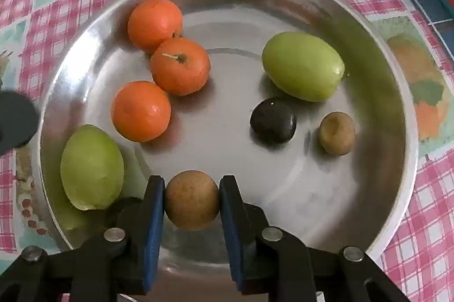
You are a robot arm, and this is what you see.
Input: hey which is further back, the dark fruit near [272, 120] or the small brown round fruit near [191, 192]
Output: The dark fruit is further away.
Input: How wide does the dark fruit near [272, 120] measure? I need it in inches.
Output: Around 1.0 inches, I'd say.
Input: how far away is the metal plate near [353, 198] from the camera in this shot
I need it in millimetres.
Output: It's about 131 millimetres away.
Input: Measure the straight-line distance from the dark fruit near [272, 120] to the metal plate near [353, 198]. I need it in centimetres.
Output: Close to 6.8 centimetres.
